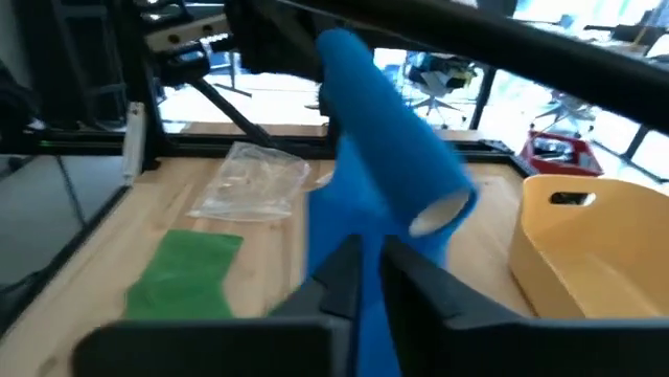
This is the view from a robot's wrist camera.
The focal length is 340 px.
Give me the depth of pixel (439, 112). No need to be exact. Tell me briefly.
The picture puts pixel (439, 112) at a depth of 305 centimeters.
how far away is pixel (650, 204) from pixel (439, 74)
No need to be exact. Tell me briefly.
From pixel (439, 74) to pixel (650, 204) it is 279 centimeters.
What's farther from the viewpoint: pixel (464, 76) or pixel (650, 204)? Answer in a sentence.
Out of pixel (464, 76) and pixel (650, 204), the one further from the camera is pixel (464, 76).
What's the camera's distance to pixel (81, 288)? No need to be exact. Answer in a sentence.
From where the picture was taken, pixel (81, 288) is about 38 centimeters away.
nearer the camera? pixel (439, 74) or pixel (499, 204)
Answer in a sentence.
Comparing pixel (439, 74) and pixel (499, 204), the smaller distance from the camera belongs to pixel (499, 204).
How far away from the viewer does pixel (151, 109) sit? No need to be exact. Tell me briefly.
Pixel (151, 109) sits 61 centimeters from the camera.
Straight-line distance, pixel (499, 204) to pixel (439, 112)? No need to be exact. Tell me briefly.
Straight-line distance, pixel (499, 204) to pixel (439, 112): 264 centimeters.
